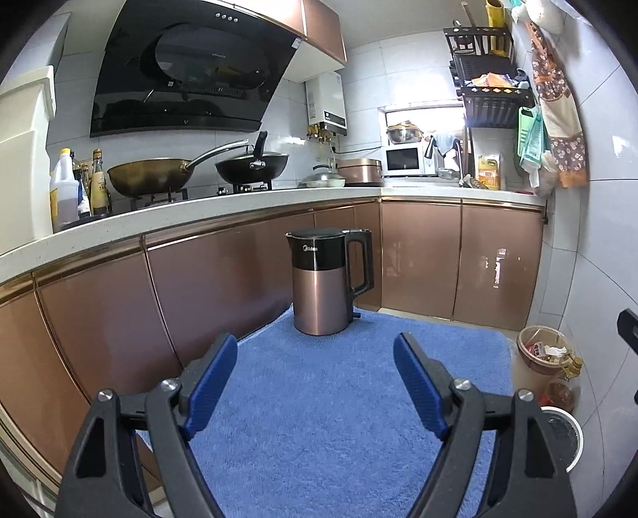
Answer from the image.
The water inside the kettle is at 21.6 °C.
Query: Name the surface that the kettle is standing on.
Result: It is standing on a surface covered with a blue cloth.
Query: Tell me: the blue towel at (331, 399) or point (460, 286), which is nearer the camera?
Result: blue towel at (331, 399)
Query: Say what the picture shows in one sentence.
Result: The picture shows a gripper's view of a kettle on a blue cloth in a kitchen with brown cabinets and cookware on the counter.
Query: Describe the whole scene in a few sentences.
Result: A black and metallic kettle stands on a blue towel-like cloth between the two jaws of a gripper. Behind it, a curved counter with glossy brown cabinets holds pans, pots, bottles and a white microwave, with a black range hood above. Bins sit on the floor to the right, and a black rack and hanging bags are on the tiled wall.
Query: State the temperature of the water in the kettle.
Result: 21.6 °C
